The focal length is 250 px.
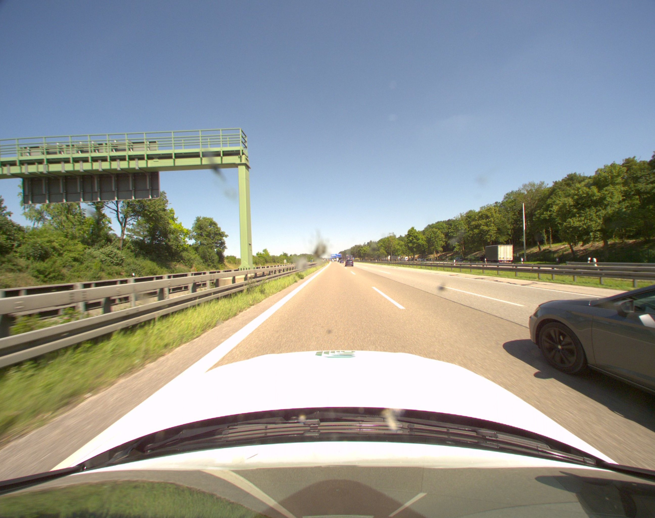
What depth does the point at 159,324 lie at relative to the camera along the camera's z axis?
185 inches

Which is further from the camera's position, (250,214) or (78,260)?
(78,260)

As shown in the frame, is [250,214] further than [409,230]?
No

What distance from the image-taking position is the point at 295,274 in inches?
699

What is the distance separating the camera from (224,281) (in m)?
10.9

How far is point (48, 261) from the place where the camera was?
24300 mm

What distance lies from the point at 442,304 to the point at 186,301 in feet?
23.8

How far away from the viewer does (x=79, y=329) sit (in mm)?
3523

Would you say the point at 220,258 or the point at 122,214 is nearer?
the point at 122,214

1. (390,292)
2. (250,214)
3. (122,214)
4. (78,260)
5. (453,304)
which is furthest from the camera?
(122,214)

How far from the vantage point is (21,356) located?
110 inches

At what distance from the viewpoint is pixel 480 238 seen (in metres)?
70.4

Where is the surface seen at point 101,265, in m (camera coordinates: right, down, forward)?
(-26.88, 0.87, 28.53)

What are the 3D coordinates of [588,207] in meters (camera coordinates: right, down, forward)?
(35.09, -6.80, 33.58)

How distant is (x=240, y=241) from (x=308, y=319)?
8441 mm

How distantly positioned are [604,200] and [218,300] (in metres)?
47.9

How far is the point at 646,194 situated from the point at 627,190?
2330mm

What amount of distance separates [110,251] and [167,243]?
10723mm

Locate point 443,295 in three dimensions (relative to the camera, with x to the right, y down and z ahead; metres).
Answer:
(4.41, 1.47, 9.69)

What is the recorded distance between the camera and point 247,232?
13.2 meters

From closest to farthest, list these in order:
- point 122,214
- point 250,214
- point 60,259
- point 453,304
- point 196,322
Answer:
1. point 196,322
2. point 453,304
3. point 250,214
4. point 60,259
5. point 122,214

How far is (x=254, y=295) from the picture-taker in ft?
29.5

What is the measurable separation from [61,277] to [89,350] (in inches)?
1178
